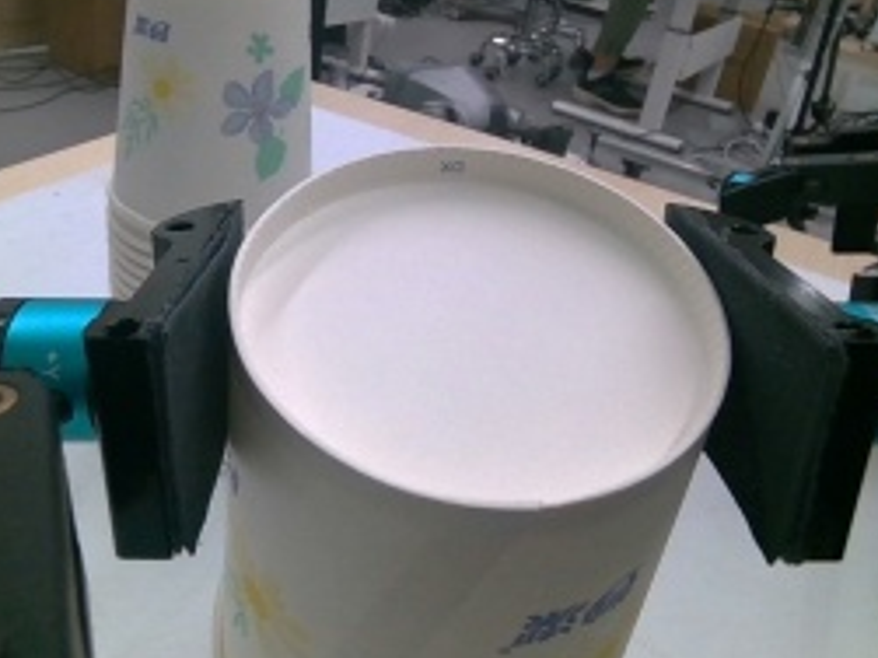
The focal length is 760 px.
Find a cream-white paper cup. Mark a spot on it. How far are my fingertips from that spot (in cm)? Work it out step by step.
Where the fingertips would meet: pixel (449, 301), depth ≈ 11.4 cm
Cream-white paper cup: pixel (218, 78), depth ≈ 22.0 cm
Ahead = object depth - fingertip depth = 22.0 - 11.4 = 10.6 cm
Right of the fingertips ≈ -5.8 cm
Down from the fingertips ≈ -5.7 cm
Total distance = √(ahead² + right² + down²) = √(10.6² + (-5.8)² + (-5.7)²) = 13.4 cm
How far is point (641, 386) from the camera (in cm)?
8.0
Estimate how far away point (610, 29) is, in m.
3.03
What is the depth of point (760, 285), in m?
0.08
